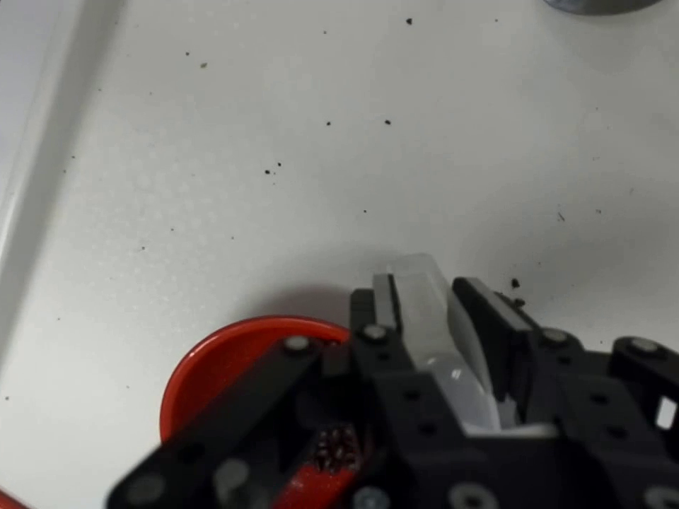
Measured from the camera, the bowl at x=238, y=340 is 31.1 centimetres away.
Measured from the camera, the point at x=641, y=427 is 9.1 centimetres away.
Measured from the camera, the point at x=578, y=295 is 31.7 centimetres away.
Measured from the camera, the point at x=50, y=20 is 30.8 centimetres away.
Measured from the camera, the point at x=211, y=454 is 8.9 centimetres away.
